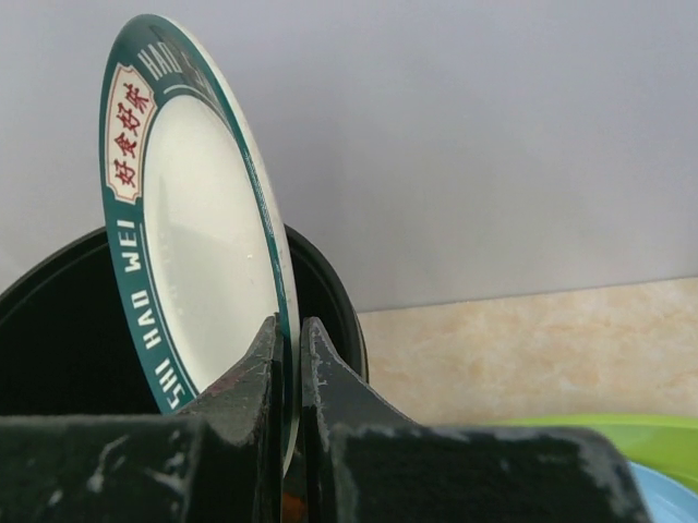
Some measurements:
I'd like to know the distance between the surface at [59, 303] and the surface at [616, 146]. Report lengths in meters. 0.42m.
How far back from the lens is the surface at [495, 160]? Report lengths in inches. 15in.
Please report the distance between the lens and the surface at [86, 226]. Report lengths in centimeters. 43cm.
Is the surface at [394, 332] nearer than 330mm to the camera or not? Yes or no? No.
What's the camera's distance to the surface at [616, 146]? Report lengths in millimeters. 380mm.
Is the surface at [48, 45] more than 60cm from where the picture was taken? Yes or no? No.
